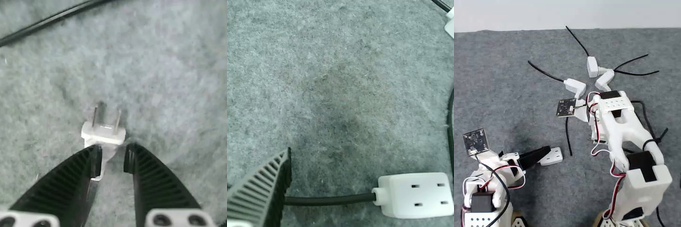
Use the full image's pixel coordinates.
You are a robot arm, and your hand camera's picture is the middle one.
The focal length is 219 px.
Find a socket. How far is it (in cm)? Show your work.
Position in the image: (415, 195)
Edges: (376, 199), (451, 192)
Apparent size = √((451 - 376)² + (199 - 192)²) = 75 px
Real size ≈ 5.6 cm
Distance = focal length · real size / apparent size = 219 · 5.6 / 75 = 16.4 cm
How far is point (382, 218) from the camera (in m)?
0.16
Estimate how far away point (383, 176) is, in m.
0.16
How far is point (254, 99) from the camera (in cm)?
16.3
